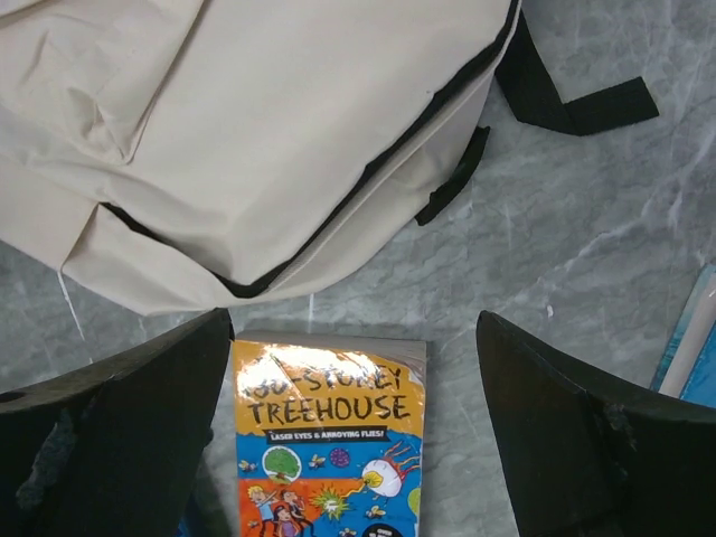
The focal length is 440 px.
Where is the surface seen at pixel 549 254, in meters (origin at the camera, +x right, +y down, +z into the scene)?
(0.113, -0.007, 0.272)

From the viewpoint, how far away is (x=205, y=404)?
0.128m

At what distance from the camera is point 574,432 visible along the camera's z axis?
0.256 ft

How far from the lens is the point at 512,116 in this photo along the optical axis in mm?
262

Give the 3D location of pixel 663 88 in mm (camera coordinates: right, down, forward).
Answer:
(169, -101, 247)

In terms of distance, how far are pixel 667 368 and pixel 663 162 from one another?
12.6cm

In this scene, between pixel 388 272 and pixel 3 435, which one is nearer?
pixel 3 435

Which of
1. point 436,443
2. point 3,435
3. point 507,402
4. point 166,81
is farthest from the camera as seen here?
point 436,443

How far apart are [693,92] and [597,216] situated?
0.274ft

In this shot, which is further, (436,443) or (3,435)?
(436,443)

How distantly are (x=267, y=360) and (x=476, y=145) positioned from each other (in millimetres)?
188

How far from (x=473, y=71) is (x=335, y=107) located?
7.9cm

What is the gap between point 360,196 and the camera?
22.2 cm

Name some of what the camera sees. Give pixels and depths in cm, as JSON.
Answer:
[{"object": "black strap", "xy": [571, 106], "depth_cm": 25.5}]

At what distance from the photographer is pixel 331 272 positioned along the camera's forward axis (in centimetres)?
28.3

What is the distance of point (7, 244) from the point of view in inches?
13.02

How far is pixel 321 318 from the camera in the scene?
0.303 m

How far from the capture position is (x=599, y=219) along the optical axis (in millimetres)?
265
